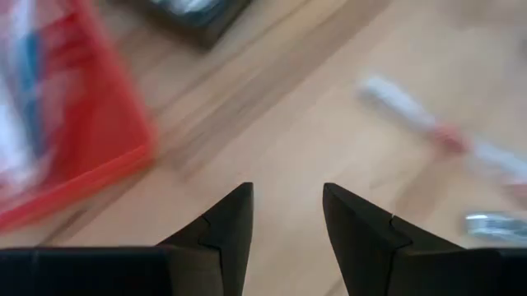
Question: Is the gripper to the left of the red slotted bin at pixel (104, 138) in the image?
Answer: no

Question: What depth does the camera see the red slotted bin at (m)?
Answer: The estimated depth of the red slotted bin from the camera is 0.174 m.

